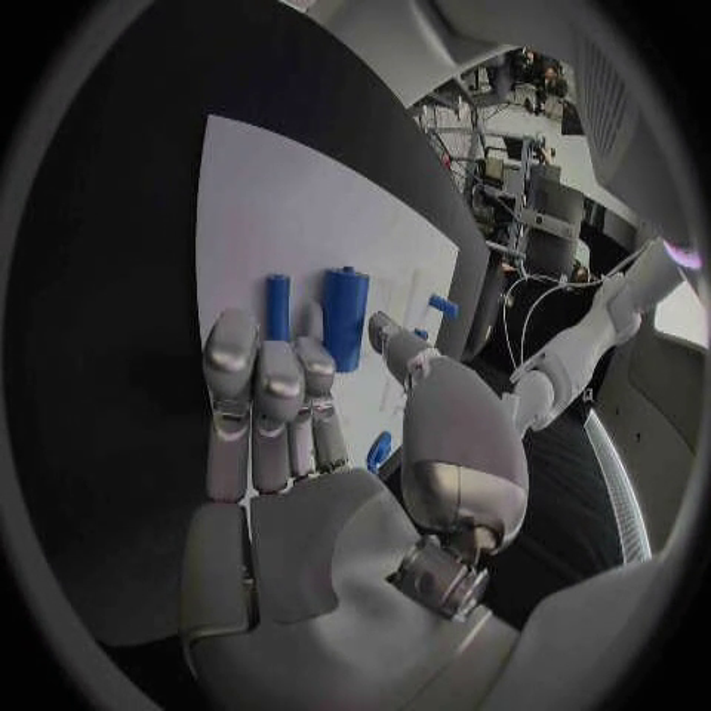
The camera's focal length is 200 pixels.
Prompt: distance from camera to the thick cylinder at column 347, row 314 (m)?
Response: About 0.138 m.

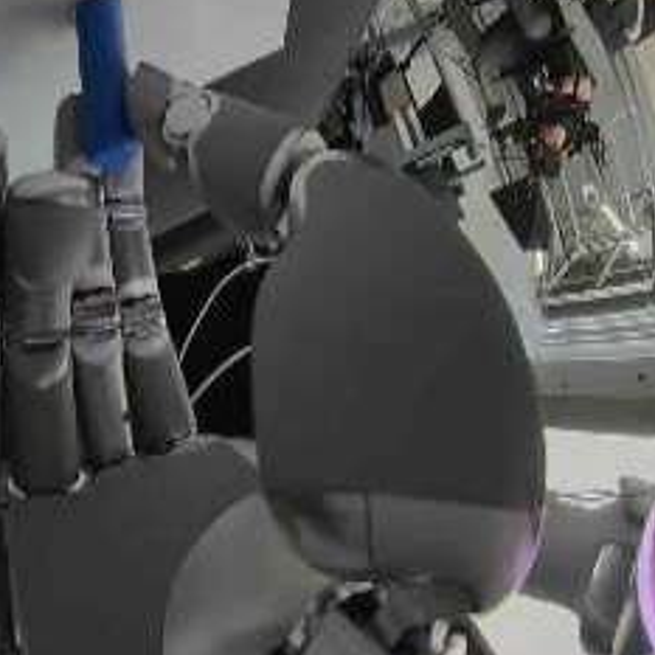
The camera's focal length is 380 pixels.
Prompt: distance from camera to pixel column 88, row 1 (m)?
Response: About 0.078 m.

